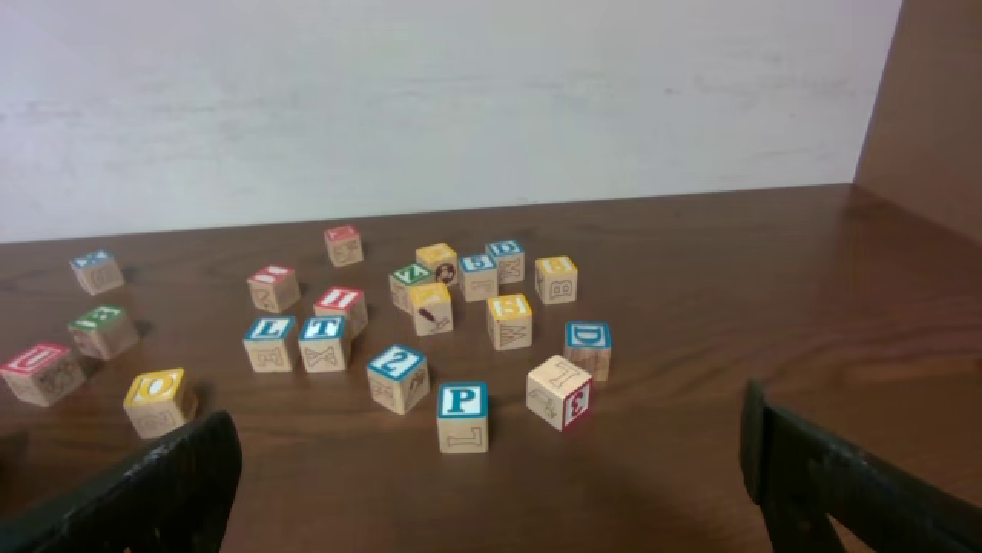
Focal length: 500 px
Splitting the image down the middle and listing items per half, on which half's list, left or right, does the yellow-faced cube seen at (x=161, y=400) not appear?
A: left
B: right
B
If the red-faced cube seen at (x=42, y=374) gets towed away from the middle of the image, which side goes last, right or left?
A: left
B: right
B
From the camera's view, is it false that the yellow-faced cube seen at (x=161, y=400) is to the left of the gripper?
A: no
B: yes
A
